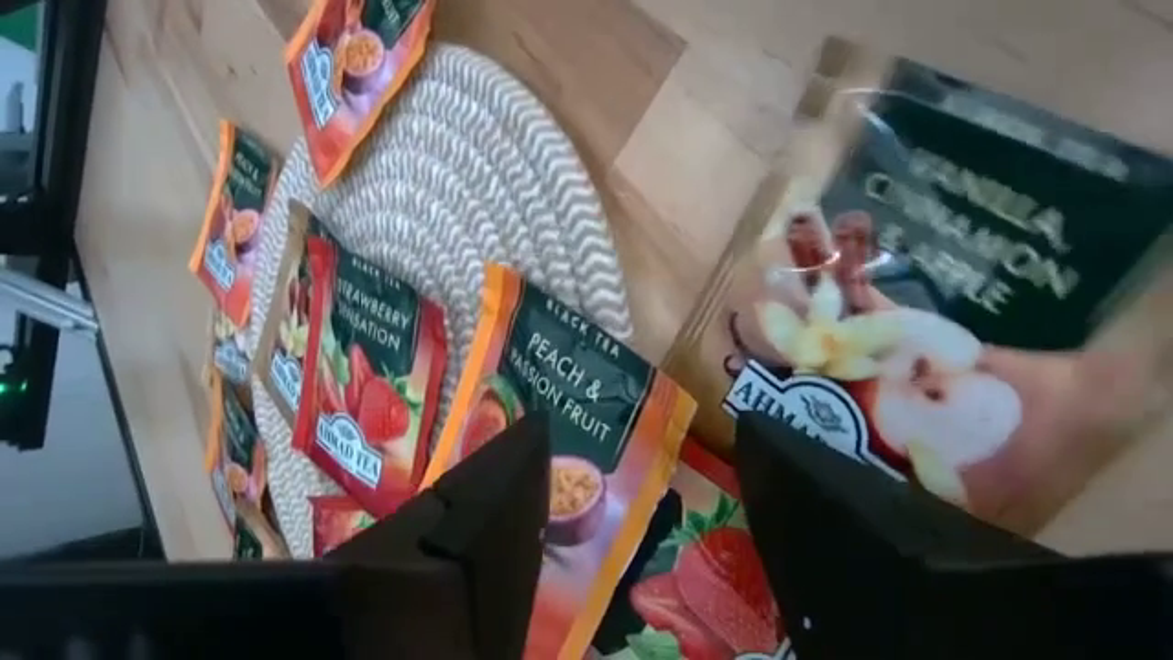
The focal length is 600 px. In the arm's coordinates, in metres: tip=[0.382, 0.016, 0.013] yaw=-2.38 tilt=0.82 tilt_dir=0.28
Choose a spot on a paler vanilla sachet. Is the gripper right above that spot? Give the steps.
Paler vanilla sachet: at (917, 349)
Where the gripper would land: (661, 430)
Error right in the picture: about 0.040 m
Error up in the picture: about 0.016 m
Picture right, in the arm's axes = (cos(yaw), sin(yaw)) = (cos(-2.38), sin(-2.38)) = (-0.724, -0.690)
Picture up, in the arm's axes = (-sin(yaw), cos(yaw)) = (0.690, -0.724)
Move = error right * picture right + error up * picture up = 0.040 * (-0.724, -0.690) + 0.016 * (0.690, -0.724) = (-0.018, -0.039) m
Target = tip + move = (0.382, 0.016) + (-0.018, -0.039) = (0.364, -0.023) m
Distance to move = sqrt((-0.018)^2 + (-0.039)^2) = 0.043 m
Lined up (within 0.02 m)? 0.043 >= 0.02, so no
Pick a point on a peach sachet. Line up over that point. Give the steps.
Peach sachet: at (578, 413)
Where the gripper would land: (661, 430)
Error right in the picture: about -0.020 m
Error up in the picture: about 0.001 m
Picture right, in the arm's axes = (cos(yaw), sin(yaw)) = (cos(-2.38), sin(-2.38)) = (-0.724, -0.690)
Picture up, in the arm's axes = (-sin(yaw), cos(yaw)) = (0.690, -0.724)
Move = error right * picture right + error up * picture up = -0.020 * (-0.724, -0.690) + 0.001 * (0.690, -0.724) = (0.015, 0.013) m
Target = tip + move = (0.382, 0.016) + (0.015, 0.013) = (0.397, 0.029) m
Distance to move = sqrt(0.015^2 + 0.013^2) = 0.01985 m
Already lined up (within 0.02 m)? 0.01985 < 0.02, so yes
